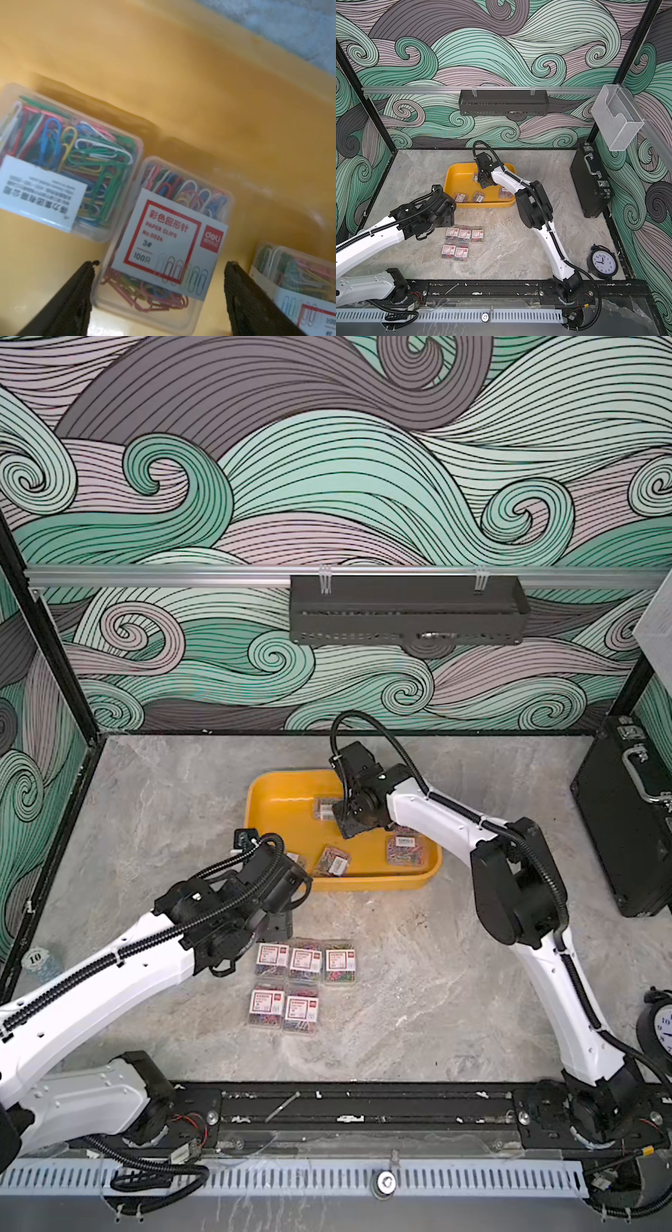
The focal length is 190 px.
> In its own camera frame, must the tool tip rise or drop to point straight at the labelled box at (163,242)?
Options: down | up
up
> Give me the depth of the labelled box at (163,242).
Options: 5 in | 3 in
3 in
